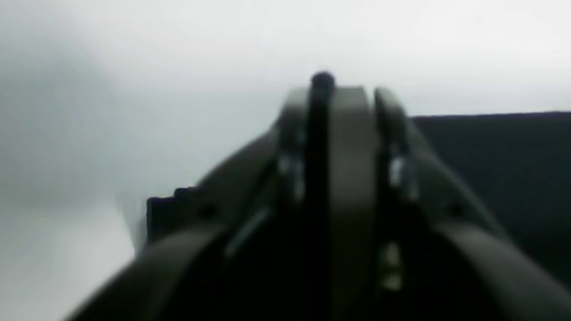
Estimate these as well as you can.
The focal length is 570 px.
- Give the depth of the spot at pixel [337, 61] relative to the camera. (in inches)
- Roughly 8.9 in.
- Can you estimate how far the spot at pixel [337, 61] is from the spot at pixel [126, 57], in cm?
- It's about 8.7 cm.
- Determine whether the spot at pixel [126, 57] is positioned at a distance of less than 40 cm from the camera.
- yep
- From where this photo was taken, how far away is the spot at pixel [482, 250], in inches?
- 3.0 in from the camera.
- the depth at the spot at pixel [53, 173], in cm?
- Approximately 23.5 cm.
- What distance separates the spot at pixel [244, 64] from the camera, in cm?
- That's 23.3 cm.
